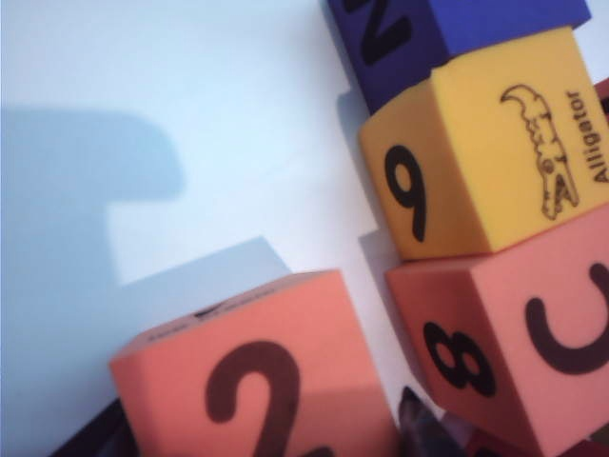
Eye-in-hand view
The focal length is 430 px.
Suppose the purple block at 396,40 gets carried past the orange foam cube at 265,373 to its far side. Would it go right or left across the image? -> left
Is the orange foam cube at 265,373's center x pixel coordinate less than the purple block at 396,40's? -> yes
